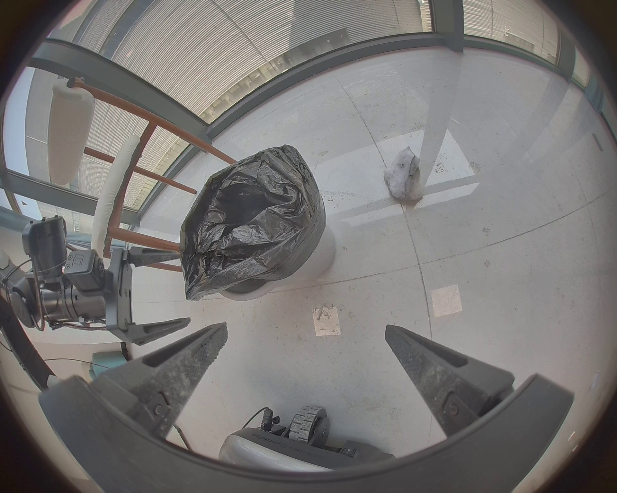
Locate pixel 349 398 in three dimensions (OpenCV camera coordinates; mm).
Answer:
(114, 411, 348)

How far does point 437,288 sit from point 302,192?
0.362 metres

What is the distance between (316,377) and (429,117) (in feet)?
2.762

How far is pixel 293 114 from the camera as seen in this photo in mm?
581

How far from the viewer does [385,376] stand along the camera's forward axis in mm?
325

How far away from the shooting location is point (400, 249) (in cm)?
36.4

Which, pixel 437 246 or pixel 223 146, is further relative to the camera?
pixel 223 146

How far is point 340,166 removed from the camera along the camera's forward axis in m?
0.461

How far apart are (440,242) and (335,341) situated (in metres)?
0.357

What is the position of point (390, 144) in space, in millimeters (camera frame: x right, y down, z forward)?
(242, -296, 404)

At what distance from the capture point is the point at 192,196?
0.812 m

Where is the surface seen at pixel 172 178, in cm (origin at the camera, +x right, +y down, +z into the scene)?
(-107.9, -55.1, 104.9)

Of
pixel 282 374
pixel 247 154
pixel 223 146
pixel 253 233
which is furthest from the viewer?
pixel 223 146

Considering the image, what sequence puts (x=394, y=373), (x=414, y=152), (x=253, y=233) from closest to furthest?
(x=253, y=233) < (x=394, y=373) < (x=414, y=152)

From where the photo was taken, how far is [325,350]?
400 millimetres

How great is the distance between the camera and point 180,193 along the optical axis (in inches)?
35.67

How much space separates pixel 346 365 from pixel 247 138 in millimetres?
961

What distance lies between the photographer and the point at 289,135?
570 mm

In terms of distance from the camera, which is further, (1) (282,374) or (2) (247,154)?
(2) (247,154)

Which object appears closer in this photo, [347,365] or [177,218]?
[347,365]

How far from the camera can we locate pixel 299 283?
46.1cm

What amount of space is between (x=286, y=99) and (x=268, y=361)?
1072mm

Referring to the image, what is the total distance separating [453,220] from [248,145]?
2.657 ft
